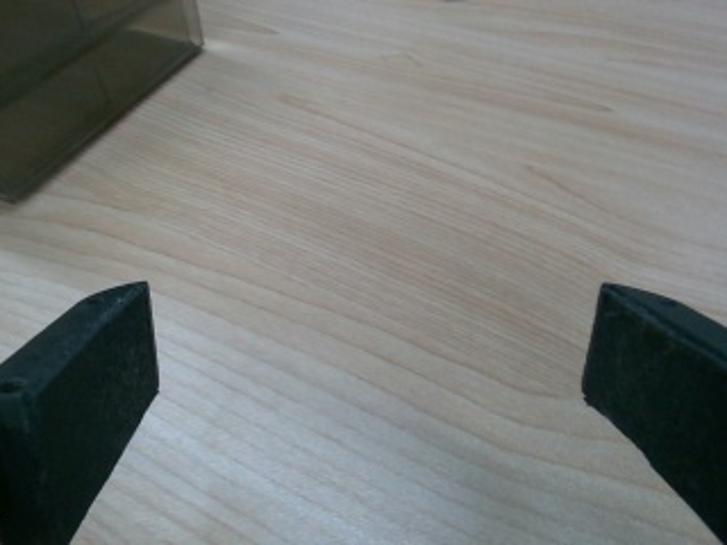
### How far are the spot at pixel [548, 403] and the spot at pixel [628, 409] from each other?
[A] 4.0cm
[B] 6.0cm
[B]

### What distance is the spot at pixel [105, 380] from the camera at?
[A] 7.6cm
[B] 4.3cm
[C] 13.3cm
[A]

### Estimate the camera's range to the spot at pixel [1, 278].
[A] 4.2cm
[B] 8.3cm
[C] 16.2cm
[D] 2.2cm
[C]

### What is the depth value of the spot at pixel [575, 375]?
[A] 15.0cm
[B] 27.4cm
[A]

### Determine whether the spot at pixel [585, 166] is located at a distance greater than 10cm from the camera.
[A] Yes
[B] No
[A]

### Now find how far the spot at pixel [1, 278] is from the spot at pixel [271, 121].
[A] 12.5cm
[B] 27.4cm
[A]

